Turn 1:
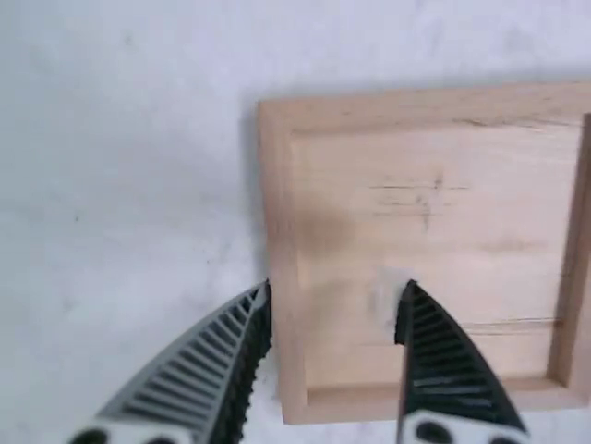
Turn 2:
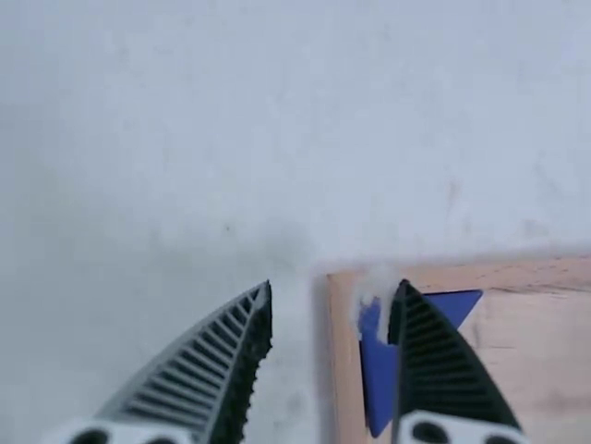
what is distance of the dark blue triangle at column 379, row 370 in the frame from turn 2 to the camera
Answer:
About 16.1 centimeters from the camera.
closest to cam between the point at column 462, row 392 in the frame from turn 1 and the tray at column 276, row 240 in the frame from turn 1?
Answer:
The point at column 462, row 392 in the frame from turn 1 is closer to the camera.
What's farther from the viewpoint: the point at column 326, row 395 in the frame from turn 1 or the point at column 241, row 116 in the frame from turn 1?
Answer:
The point at column 326, row 395 in the frame from turn 1 sits farther back.
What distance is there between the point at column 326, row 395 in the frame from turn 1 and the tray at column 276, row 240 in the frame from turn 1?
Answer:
approx 6.8 centimeters
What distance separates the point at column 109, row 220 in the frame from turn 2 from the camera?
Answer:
Estimated at 17.3 centimeters.
